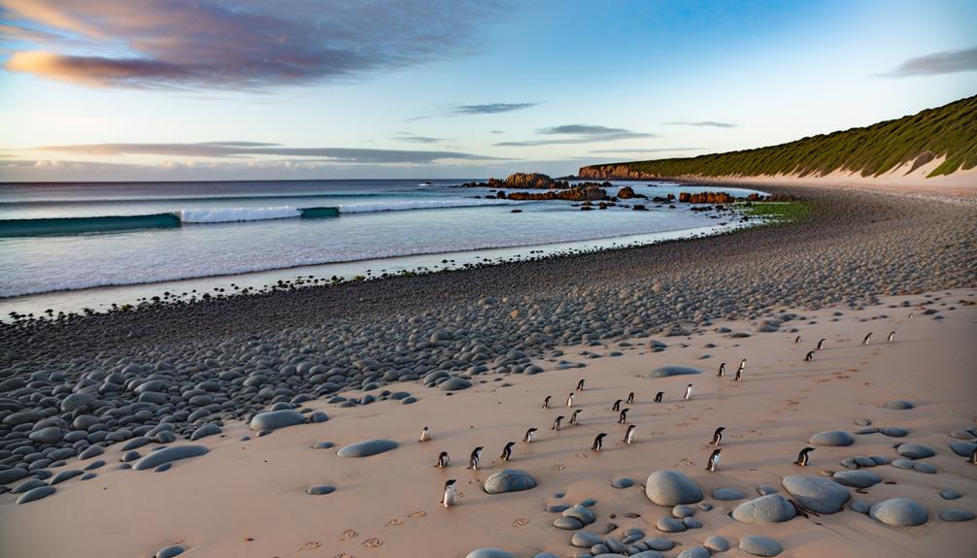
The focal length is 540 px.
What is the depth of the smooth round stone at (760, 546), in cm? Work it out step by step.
Edge pixels: (740, 539), (781, 552)
Physical size ≈ 24.8 cm
Apparent size = √((781 − 740)² + (552 − 539)²) = 43 px
Depth = focal length × physical size / apparent size = 540 × 24.8 / 43 = 311.4 cm
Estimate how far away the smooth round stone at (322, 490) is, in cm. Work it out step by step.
Edge pixels: (306, 490), (336, 489)
Physical size ≈ 23.6 cm
Apparent size = √((336 − 306)² + (490 − 489)²) = 30 px
Depth = focal length × physical size / apparent size = 540 × 23.6 / 30 = 424.8 cm
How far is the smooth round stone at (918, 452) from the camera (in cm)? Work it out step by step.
Edge pixels: (896, 451), (934, 451)
Physical size ≈ 29.3 cm
Apparent size = 934 − 896 = 38 px
Depth = focal length × physical size / apparent size = 540 × 29.3 / 38 = 416.4 cm
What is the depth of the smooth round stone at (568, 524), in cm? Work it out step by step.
Edge pixels: (552, 524), (583, 526)
Physical size ≈ 20.3 cm
Apparent size = √((583 − 552)² + (526 − 524)²) = 31 px
Depth = focal length × physical size / apparent size = 540 × 20.3 / 31 = 353.6 cm
